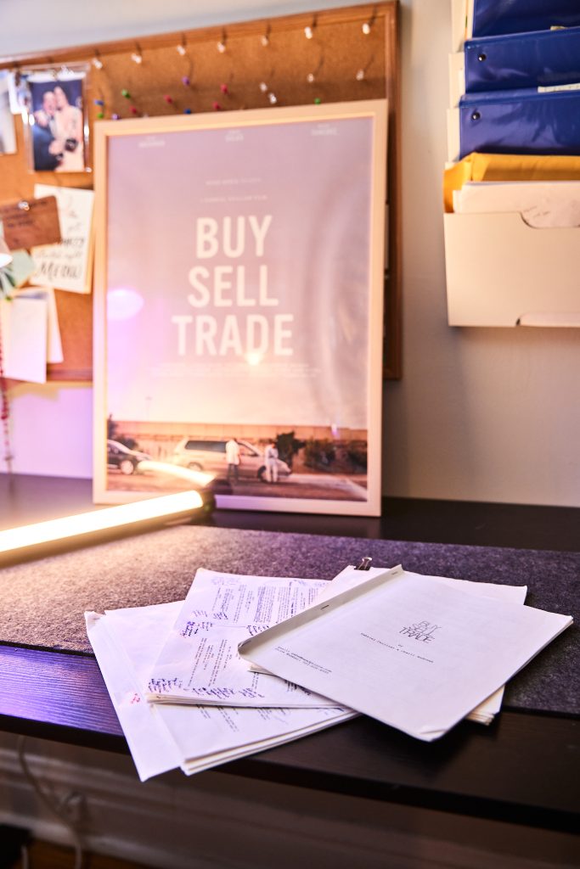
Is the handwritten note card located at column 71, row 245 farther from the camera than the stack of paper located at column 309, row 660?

Yes

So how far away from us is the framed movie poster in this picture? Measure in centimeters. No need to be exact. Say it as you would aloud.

One hundred thirty-four centimetres

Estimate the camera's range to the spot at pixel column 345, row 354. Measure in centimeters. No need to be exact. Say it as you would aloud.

One hundred thirty centimetres

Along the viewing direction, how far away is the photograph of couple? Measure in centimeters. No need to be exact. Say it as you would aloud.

One hundred forty-five centimetres

